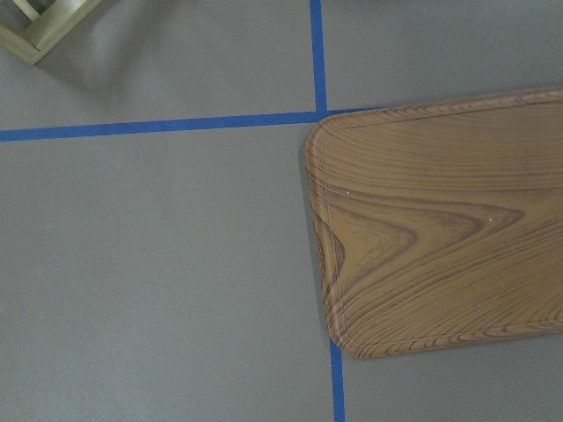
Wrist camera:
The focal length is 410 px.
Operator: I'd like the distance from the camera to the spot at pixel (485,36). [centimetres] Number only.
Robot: 36.7
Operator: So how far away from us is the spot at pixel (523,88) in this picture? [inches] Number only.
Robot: 14.4
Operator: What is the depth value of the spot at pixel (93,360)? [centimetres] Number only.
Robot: 37.1
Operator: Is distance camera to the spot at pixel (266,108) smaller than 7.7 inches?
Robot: No.
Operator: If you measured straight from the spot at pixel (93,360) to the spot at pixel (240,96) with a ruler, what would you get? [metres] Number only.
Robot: 0.274
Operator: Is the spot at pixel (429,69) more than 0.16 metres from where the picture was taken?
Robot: Yes.
